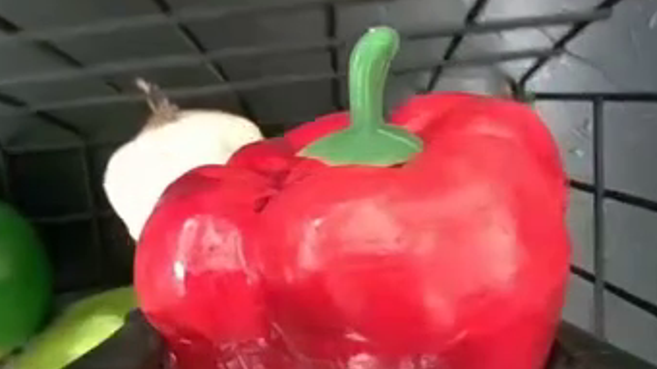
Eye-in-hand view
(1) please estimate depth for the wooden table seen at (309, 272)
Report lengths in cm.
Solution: wooden table not visible
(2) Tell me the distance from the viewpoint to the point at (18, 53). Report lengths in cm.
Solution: ~20.1 centimetres
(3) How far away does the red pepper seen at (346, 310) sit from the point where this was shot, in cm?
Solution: ~8.0 centimetres
